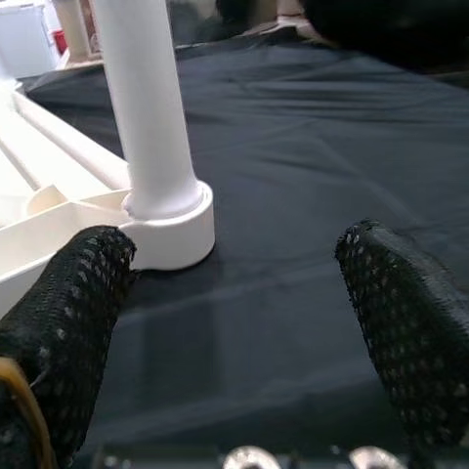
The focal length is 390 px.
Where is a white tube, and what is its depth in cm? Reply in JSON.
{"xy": [133, 29], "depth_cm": 17.0}
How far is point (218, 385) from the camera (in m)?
0.166
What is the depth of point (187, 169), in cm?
21.4
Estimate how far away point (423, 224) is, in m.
0.236
